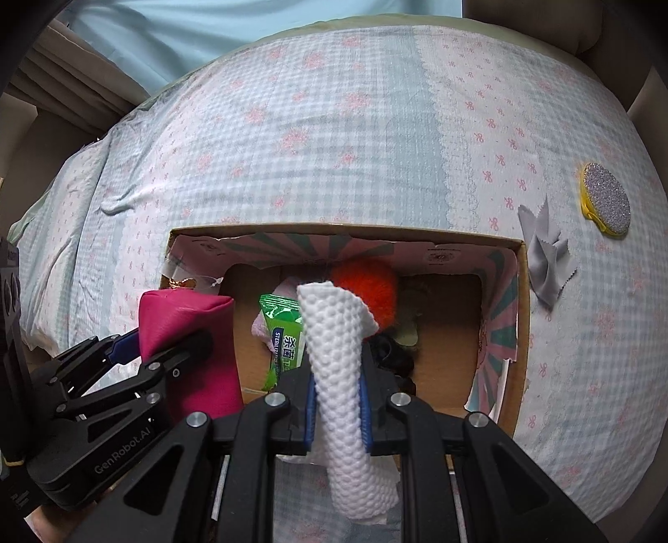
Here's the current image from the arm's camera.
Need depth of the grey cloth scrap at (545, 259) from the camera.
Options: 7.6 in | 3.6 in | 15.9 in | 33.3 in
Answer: 7.6 in
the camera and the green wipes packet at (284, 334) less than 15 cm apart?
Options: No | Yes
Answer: No
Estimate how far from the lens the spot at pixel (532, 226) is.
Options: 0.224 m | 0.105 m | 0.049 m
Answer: 0.224 m
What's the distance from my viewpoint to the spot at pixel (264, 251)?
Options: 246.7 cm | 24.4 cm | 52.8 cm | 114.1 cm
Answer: 24.4 cm
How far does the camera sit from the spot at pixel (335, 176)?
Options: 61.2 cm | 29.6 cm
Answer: 29.6 cm
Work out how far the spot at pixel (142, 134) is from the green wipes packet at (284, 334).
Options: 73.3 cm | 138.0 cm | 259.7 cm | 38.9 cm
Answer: 73.3 cm
